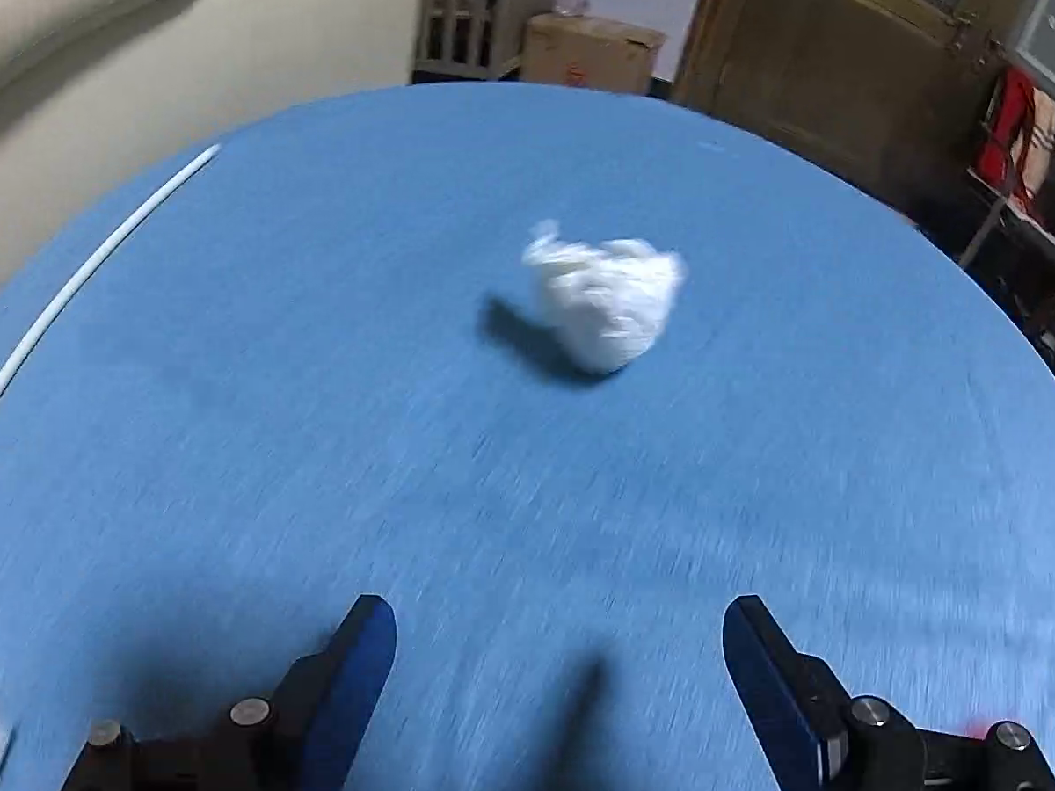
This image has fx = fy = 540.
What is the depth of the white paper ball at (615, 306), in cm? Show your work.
Actual size ≈ 5.5 cm
Endpoints: (531, 272), (666, 327)
Apparent size = √((666 - 531)² + (327 - 272)²) = 146 px
Depth = focal length · actual size / apparent size = 540 · 5.5 / 146 = 20.3 cm
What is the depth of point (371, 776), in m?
0.127
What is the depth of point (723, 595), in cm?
17.3
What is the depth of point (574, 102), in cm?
38.6
